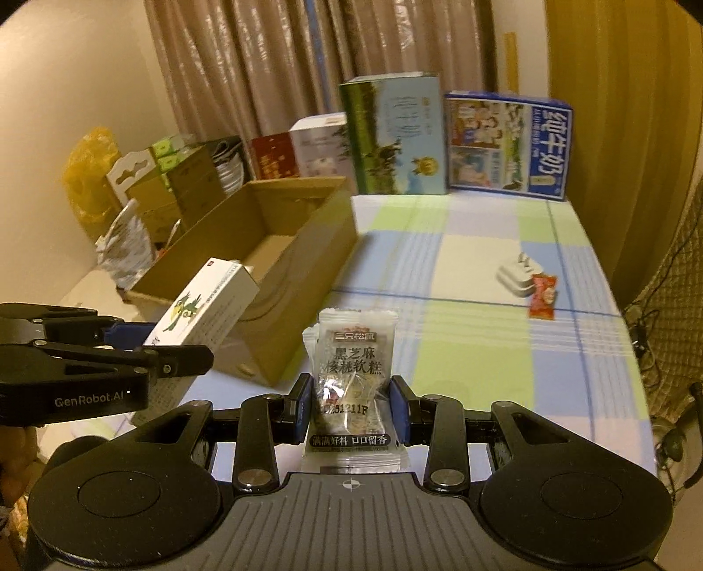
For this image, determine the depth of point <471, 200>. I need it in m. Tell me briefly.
Along the camera's viewing axis, point <471, 200> is 0.653 m out.

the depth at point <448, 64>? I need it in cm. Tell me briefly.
In this image, the depth of point <448, 64> is roughly 115.6 cm.

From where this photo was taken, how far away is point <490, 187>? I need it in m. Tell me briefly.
The camera is separated from point <490, 187> by 0.661 m.

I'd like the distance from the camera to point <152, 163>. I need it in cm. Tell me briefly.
The range from the camera to point <152, 163> is 135.1 cm.

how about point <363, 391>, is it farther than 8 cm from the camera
Yep.

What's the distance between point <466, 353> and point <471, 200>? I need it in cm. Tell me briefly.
Straight-line distance, point <466, 353> to point <471, 200>: 40.7 cm.

